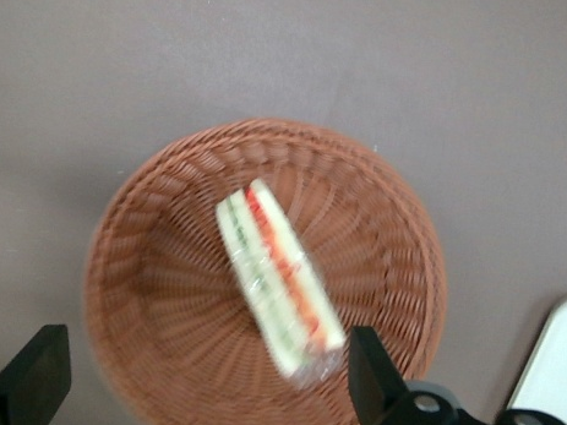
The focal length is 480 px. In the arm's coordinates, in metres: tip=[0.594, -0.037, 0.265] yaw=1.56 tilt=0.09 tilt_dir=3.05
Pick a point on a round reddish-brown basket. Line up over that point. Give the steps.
Round reddish-brown basket: at (178, 346)
Spot straight below the gripper: (229, 227)
Gap right in the image ≈ -0.050 m
Gap up in the image ≈ -0.116 m
Image right, in the arm's axes = (cos(yaw), sin(yaw)) = (cos(1.56), sin(1.56)) = (0.011, 1.000)
Image up, in the arm's axes = (-sin(yaw), cos(yaw)) = (-1.000, 0.011)
Move = gap right × image right + gap up × image up = -0.050 × (0.011, 1.000) + (-0.116) × (-1.000, 0.011) = (0.115, -0.051) m
Target = tip + move = (0.594, -0.037) + (0.115, -0.051) = (0.709, -0.088) m
Distance to move = √(0.115² + (-0.051)²) = 0.126 m
Lined up before the move (within 0.02 m)? 0.126 ≥ 0.02, so no
